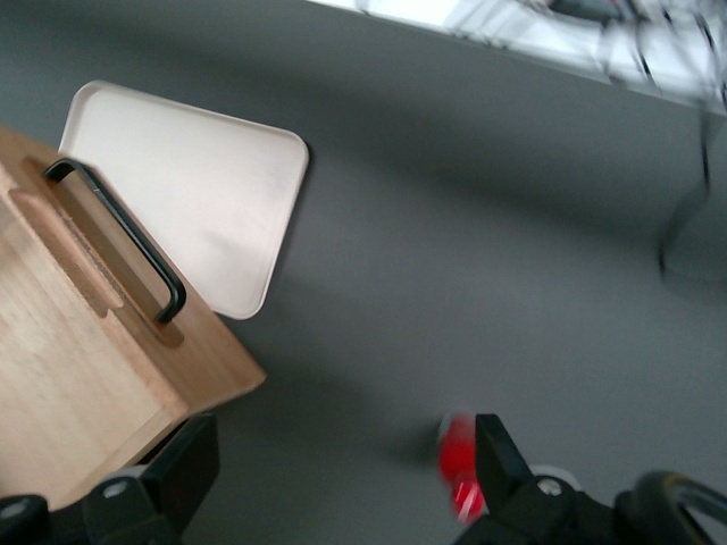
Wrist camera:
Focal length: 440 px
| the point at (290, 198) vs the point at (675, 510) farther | The point at (290, 198) |
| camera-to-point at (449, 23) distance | 58.0 centimetres |
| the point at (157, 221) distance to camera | 63.2 centimetres |
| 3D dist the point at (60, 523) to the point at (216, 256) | 55.0 centimetres |
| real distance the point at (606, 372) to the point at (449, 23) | 49.8 centimetres |
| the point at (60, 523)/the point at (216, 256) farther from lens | The point at (216, 256) |
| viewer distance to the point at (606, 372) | 54.4 centimetres |
